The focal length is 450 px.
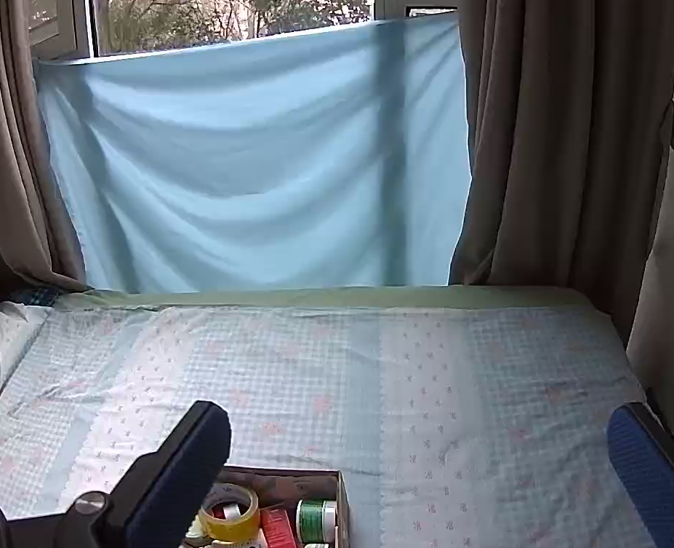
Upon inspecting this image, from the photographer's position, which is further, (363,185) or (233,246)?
(233,246)

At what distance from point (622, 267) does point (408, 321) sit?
0.554 m

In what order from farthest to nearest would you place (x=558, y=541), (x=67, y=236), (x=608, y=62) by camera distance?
(x=67, y=236)
(x=608, y=62)
(x=558, y=541)

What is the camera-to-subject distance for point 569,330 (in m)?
0.878

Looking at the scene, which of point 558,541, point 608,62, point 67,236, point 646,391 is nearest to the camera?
point 558,541

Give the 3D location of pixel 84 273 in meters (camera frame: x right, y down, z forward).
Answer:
(-0.936, -0.005, 1.452)

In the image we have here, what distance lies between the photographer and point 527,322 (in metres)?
0.915

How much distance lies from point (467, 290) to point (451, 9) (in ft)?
2.316

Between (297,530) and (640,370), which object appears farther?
(640,370)

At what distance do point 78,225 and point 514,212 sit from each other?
1.413m

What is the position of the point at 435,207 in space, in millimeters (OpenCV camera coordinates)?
(269, -186, 1207)

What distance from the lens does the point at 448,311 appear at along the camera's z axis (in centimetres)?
98.8

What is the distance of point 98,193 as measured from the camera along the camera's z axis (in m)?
1.314

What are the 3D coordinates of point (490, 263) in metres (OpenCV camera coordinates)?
(0.374, -0.027, 1.049)

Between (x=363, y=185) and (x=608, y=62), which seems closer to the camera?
(x=608, y=62)

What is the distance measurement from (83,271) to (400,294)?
1.148m

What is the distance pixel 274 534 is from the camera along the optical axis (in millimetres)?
569

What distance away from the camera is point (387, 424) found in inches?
29.90

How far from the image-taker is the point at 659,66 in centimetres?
68.2

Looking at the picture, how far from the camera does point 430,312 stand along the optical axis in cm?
99.2

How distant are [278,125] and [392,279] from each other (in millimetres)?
568

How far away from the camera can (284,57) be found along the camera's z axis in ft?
3.435

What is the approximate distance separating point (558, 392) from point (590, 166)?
525 mm
